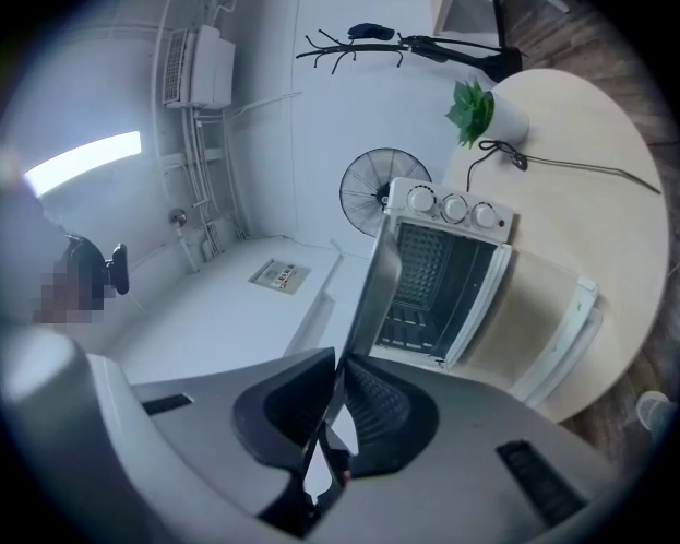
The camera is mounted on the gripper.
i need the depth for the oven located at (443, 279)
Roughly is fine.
49 centimetres

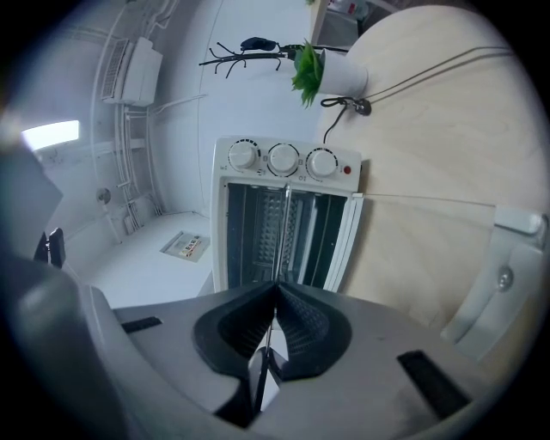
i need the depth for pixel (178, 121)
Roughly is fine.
136 centimetres

